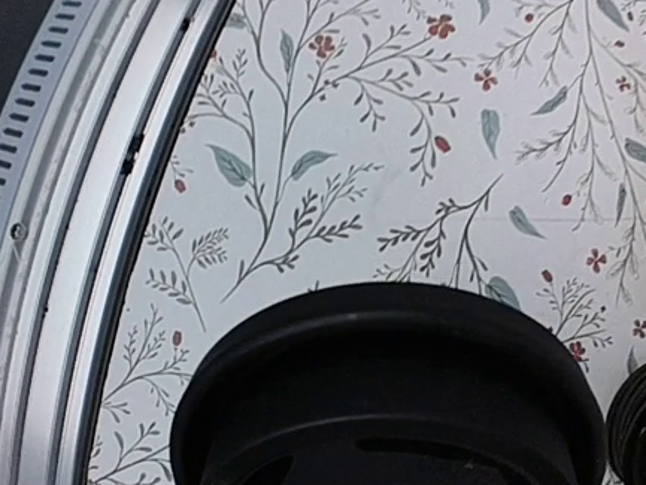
Along the camera's viewing axis, the spot at pixel (x=470, y=384) is 2.8in out.
The spot at pixel (x=582, y=352) sits 10.8in from the camera.
Relative to the camera, the spot at pixel (x=624, y=288) sits at a depth of 10.9in.
The z-distance from the camera to the spot at pixel (x=85, y=260) is 11.3in.
From the spot at pixel (x=470, y=384) to the spot at pixel (x=138, y=79) it is 11.7in.
The distance between the camera and the spot at pixel (x=108, y=181) comes out to 11.5in.
